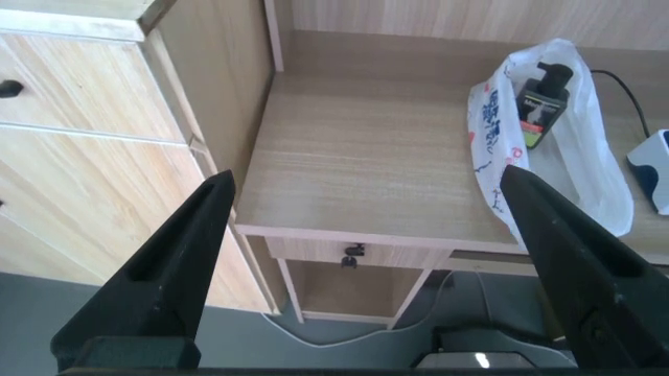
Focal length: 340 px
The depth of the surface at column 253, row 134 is 59.2cm.
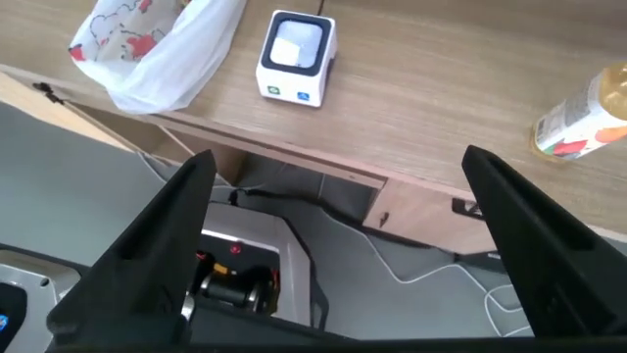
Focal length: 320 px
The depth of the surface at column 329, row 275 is 112.2cm.
